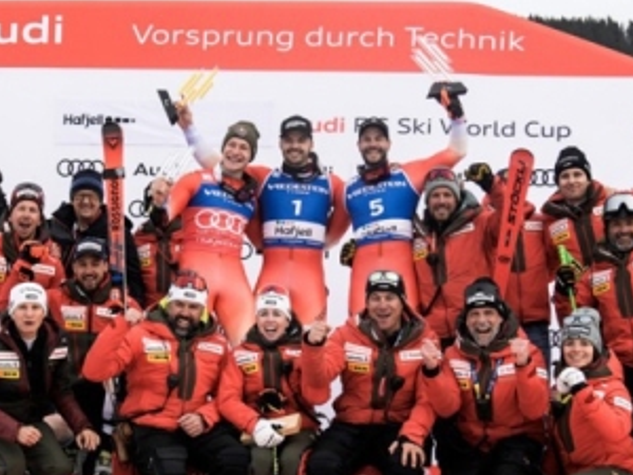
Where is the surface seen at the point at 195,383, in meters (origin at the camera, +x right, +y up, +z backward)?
(-0.59, -0.71, -5.09)

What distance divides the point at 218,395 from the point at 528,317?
1.79 meters

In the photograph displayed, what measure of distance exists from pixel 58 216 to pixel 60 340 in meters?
1.16

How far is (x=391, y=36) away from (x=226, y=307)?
241cm

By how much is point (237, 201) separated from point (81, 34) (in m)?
2.10

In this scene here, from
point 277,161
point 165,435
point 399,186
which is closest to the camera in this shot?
point 165,435

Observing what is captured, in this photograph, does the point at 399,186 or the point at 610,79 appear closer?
the point at 399,186

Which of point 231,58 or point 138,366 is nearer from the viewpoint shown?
point 138,366

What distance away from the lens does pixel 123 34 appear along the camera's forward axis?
728cm

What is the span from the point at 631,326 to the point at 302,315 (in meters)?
1.75

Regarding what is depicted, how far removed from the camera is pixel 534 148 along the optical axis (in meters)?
7.15

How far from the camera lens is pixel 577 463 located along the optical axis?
196 inches

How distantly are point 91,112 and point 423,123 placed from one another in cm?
230

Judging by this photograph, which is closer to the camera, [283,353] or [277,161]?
[283,353]

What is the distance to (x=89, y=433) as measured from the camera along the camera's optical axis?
5072mm

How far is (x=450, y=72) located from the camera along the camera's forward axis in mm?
7205

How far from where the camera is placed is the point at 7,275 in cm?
573

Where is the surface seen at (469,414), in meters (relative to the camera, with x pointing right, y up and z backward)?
(0.73, -0.85, -5.06)

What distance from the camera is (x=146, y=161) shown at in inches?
286

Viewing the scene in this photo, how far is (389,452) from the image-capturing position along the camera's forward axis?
496cm

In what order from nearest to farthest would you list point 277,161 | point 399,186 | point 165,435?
1. point 165,435
2. point 399,186
3. point 277,161

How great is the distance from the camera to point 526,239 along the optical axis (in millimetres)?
5799

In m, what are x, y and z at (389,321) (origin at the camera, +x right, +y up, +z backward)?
(0.35, -0.40, -5.06)
